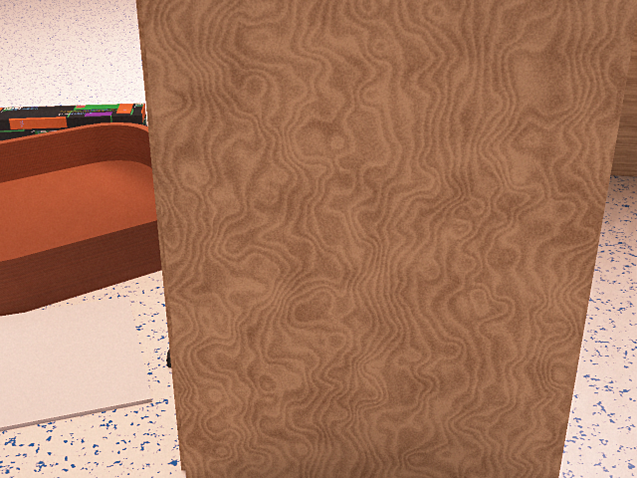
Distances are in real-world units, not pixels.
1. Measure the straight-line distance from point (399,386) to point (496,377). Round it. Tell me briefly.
As the crow flies, point (399,386) to point (496,377) is 4 centimeters.
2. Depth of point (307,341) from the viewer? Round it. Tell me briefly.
The camera is separated from point (307,341) by 30 centimeters.
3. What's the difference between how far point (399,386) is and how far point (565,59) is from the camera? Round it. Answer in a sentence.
Point (399,386) is more remote from the camera than point (565,59) by 6 centimeters.
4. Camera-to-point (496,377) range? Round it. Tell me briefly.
The camera sees point (496,377) at a depth of 30 centimeters.
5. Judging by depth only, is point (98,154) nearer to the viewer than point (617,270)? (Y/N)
N.
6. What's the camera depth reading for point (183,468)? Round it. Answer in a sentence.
The estimated depth of point (183,468) from the camera is 34 centimeters.
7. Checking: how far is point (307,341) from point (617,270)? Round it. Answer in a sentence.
The actual distance between point (307,341) and point (617,270) is close to 29 centimeters.
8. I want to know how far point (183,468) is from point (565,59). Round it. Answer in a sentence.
Measured point to point, point (183,468) and point (565,59) are 23 centimeters apart.
